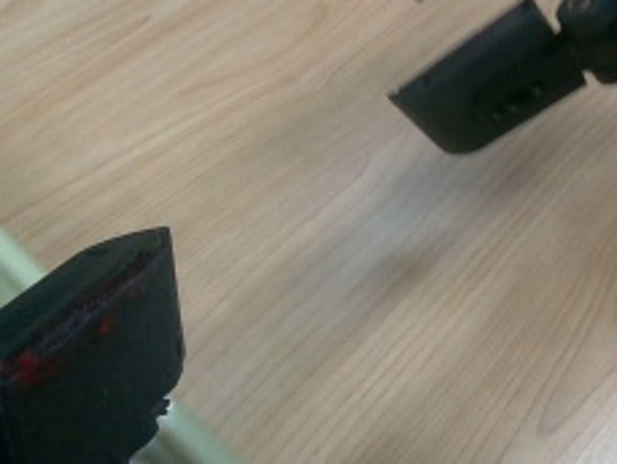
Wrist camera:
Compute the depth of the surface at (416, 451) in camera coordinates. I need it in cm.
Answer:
approximately 20 cm
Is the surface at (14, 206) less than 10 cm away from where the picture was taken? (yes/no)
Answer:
no
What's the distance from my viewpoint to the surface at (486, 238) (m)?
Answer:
approximately 0.25 m
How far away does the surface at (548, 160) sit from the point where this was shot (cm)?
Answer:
approximately 27 cm
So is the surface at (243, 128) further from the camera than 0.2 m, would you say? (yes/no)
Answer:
yes
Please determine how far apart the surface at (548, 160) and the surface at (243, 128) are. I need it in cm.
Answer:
approximately 15 cm
